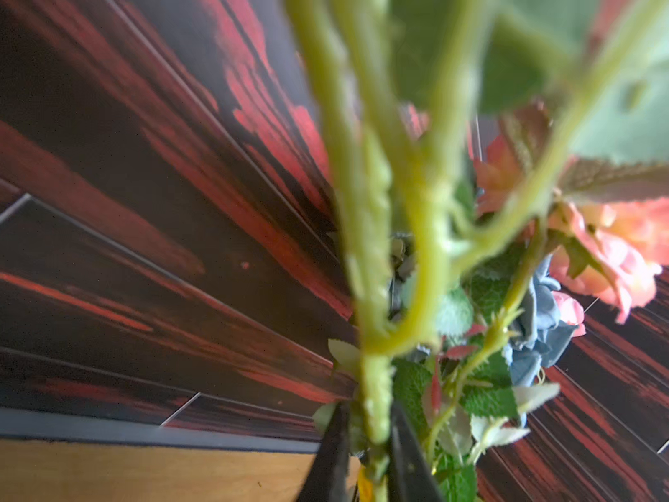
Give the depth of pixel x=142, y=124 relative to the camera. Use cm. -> 19.3 cm
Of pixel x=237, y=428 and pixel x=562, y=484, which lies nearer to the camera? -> Pixel x=237, y=428
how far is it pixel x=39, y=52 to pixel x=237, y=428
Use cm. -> 41.8 cm
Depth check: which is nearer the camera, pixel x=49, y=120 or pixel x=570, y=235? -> Pixel x=570, y=235
